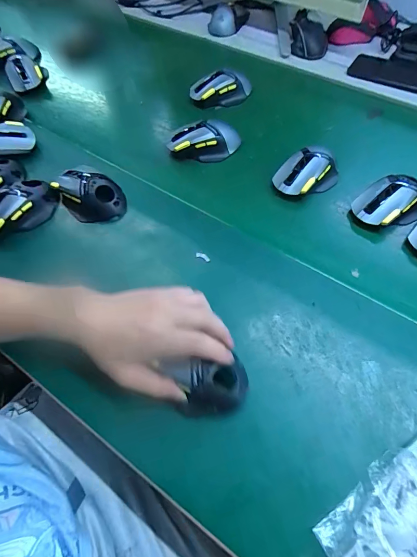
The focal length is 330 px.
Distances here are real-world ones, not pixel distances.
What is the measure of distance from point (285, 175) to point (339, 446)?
0.359 metres

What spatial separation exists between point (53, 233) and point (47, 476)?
34.3 cm

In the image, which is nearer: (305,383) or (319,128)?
(305,383)

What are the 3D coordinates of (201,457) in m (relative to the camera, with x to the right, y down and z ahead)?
(-0.007, 0.193, 0.361)

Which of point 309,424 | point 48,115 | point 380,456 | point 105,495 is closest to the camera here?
point 380,456

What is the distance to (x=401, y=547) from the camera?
0.275m

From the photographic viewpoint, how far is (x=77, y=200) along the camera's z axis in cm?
49.1

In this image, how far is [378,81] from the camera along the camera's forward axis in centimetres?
60.7

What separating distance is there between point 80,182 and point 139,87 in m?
0.588

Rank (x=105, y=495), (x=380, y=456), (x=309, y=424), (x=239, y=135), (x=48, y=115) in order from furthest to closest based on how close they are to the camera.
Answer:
(x=48, y=115) → (x=239, y=135) → (x=105, y=495) → (x=309, y=424) → (x=380, y=456)

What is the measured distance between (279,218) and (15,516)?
1.519 ft

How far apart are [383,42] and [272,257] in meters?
0.544

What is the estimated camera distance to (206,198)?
0.535 meters

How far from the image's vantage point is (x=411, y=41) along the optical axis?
632 millimetres

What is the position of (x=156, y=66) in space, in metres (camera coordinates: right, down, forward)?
(-0.129, -0.539, 0.856)

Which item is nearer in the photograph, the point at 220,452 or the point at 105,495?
the point at 220,452

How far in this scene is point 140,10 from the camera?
838 millimetres

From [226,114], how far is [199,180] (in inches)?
6.21

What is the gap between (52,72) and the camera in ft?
2.466

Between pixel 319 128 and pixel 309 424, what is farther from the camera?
pixel 319 128

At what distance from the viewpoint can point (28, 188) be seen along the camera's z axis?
0.503 metres

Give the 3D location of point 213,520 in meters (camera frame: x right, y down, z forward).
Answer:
(0.006, 0.244, 0.336)

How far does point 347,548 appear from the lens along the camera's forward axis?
0.927ft
